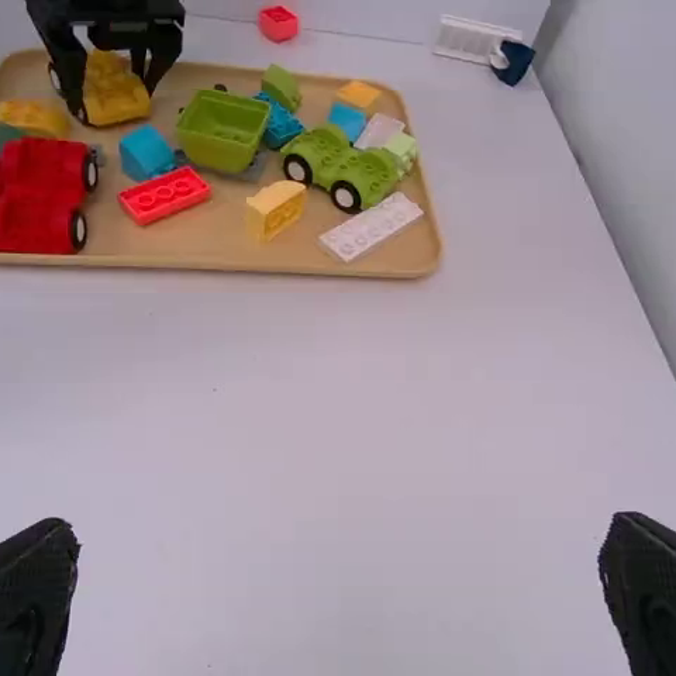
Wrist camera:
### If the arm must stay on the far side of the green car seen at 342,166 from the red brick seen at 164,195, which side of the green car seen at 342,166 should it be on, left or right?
Right

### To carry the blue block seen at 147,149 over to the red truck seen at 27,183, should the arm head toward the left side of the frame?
Yes

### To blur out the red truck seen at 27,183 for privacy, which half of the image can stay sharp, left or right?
Right

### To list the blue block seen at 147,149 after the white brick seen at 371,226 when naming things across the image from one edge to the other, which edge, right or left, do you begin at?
Right

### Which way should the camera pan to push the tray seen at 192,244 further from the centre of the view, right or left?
Right

